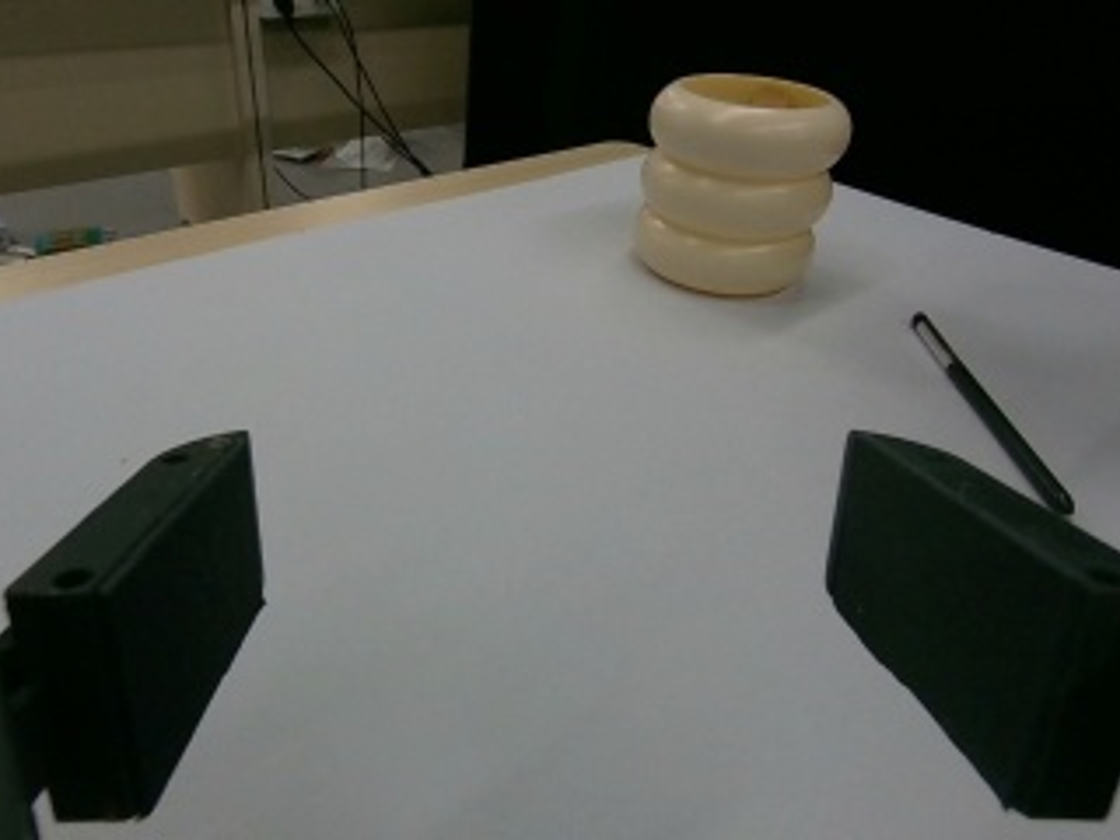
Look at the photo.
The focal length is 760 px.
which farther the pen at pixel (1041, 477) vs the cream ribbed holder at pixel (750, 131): The cream ribbed holder
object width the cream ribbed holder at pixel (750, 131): 3.9 in
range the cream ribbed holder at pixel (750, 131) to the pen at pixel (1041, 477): 7.8 in
